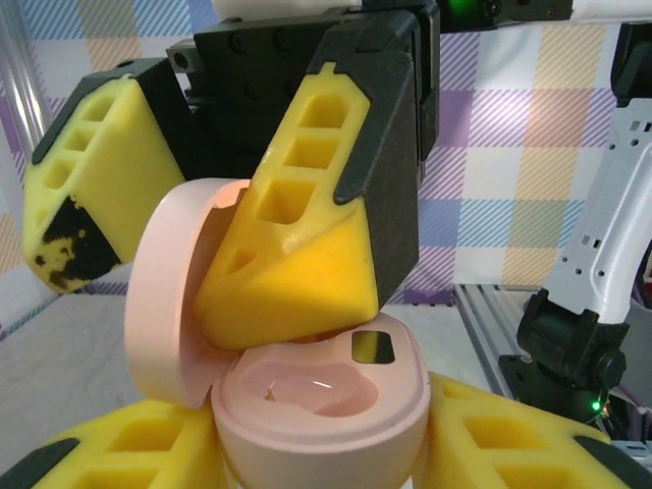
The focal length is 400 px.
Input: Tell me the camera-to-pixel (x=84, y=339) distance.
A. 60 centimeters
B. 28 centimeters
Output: A. 60 centimeters
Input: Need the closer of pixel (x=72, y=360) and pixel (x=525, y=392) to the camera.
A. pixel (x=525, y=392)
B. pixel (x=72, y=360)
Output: A. pixel (x=525, y=392)
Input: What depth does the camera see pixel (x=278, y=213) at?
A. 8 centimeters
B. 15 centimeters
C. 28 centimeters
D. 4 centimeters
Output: A. 8 centimeters
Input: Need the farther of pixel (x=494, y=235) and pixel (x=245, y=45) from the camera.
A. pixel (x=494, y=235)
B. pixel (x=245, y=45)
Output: A. pixel (x=494, y=235)
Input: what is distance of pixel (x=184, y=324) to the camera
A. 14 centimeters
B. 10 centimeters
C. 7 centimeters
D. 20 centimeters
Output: C. 7 centimeters
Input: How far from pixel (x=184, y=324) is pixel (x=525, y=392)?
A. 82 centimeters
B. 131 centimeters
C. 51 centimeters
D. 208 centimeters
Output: C. 51 centimeters
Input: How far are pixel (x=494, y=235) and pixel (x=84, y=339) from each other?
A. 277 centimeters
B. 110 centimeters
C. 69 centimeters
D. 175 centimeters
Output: C. 69 centimeters
